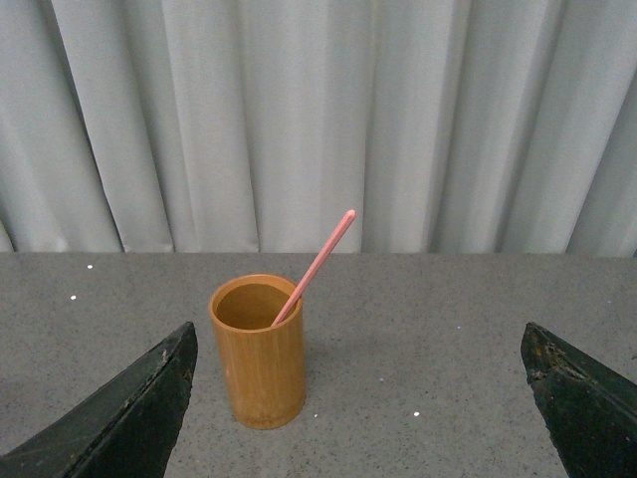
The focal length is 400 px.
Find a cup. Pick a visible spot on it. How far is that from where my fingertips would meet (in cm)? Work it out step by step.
Where the fingertips would meet: pixel (350, 333), depth: about 10.0 cm
Cup: pixel (262, 356), depth: about 32.9 cm
Forward = object depth - fingertip depth = 32.9 - 10.0 = 22.9 cm
Right of the fingertips: about -5.5 cm
Down from the fingertips: about 7.0 cm
Total distance = sqrt(forward^2 + right^2 + down^2) = sqrt(22.9^2 + (-5.5)^2 + 7.0^2) = 24.6 cm
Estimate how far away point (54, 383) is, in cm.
42.7
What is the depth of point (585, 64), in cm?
53.1
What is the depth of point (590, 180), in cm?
60.0
